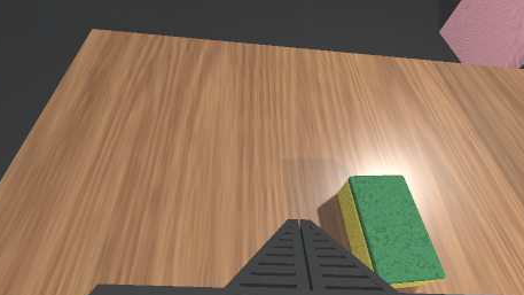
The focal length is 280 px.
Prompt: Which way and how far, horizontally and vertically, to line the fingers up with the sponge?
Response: Right 0.089 metres; down 0.070 metres.

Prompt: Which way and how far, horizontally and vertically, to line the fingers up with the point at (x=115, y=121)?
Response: Left 0.193 metres; up 0.016 metres.

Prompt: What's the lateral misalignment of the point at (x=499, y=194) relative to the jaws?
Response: Right 0.258 metres.

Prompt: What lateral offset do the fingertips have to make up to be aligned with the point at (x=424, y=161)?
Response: Right 0.176 metres.

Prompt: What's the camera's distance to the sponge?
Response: 0.245 metres.

